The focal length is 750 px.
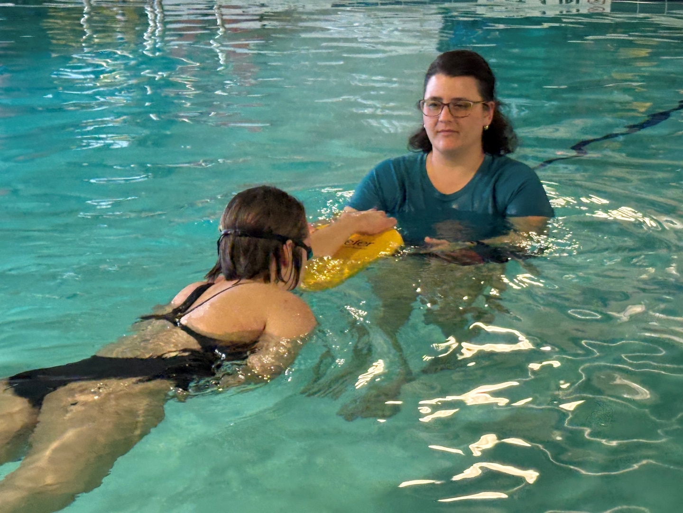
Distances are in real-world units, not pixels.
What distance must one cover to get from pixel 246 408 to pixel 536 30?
1196cm

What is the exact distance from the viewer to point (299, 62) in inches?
403

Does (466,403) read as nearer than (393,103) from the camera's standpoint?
Yes

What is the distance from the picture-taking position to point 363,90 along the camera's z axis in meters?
8.44

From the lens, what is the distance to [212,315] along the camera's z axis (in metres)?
2.80

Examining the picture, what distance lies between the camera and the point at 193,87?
878 centimetres

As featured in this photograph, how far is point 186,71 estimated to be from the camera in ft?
32.3

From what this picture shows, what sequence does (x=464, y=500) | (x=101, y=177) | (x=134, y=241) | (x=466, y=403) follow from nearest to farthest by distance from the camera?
(x=464, y=500), (x=466, y=403), (x=134, y=241), (x=101, y=177)

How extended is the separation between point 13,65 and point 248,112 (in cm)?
439

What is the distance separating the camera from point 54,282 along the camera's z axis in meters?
3.81

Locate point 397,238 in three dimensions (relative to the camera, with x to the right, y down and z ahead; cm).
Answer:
(28, -9, 380)

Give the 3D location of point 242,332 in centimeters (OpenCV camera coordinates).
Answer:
(-37, 28, 279)

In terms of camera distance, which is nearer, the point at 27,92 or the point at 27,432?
the point at 27,432

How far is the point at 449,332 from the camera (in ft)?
10.7

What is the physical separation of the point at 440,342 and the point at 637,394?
801 mm

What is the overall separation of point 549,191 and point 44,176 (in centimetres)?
361

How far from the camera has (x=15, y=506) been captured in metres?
2.08

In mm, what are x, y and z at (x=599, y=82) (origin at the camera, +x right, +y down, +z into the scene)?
(3000, -2014, 8734)

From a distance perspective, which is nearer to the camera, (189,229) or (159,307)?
(159,307)

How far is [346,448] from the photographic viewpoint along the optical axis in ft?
8.38

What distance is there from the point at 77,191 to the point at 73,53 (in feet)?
21.9

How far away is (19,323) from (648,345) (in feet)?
9.06

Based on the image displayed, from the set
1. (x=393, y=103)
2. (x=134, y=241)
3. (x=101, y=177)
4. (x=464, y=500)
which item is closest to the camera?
(x=464, y=500)
